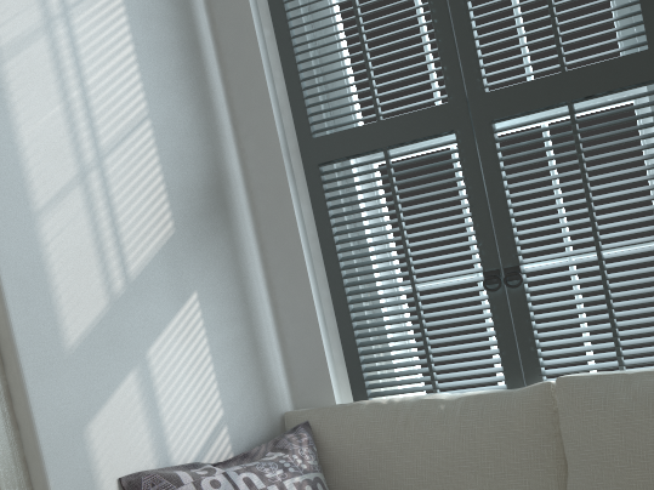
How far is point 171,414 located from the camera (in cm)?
222

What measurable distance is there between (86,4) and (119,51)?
11 cm

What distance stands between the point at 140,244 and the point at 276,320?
474 mm

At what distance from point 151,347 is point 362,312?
1.77 ft

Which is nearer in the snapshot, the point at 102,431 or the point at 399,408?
the point at 102,431

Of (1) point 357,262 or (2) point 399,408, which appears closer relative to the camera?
(2) point 399,408

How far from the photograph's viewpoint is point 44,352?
1973 mm

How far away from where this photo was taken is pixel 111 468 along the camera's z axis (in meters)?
2.05

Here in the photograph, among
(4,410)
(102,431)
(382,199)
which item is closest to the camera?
(4,410)

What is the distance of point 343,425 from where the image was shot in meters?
2.42

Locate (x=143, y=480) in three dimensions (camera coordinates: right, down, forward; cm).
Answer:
(-35, 46, 209)

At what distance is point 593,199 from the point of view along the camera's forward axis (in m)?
2.14

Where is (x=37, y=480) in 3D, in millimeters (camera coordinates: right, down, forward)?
(-513, 419, 1930)

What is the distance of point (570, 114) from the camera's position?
7.04 ft

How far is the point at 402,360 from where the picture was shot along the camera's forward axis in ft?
8.28

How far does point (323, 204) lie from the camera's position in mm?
2471

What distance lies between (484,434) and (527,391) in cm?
13

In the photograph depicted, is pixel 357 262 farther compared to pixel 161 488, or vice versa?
pixel 357 262

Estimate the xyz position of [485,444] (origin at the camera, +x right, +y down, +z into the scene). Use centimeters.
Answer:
(33, 41, 220)

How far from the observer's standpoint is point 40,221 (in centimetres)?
203

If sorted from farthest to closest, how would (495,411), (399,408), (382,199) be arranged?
(382,199) → (399,408) → (495,411)

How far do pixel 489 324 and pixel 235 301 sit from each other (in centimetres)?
59

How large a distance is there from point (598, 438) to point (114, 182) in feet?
3.58
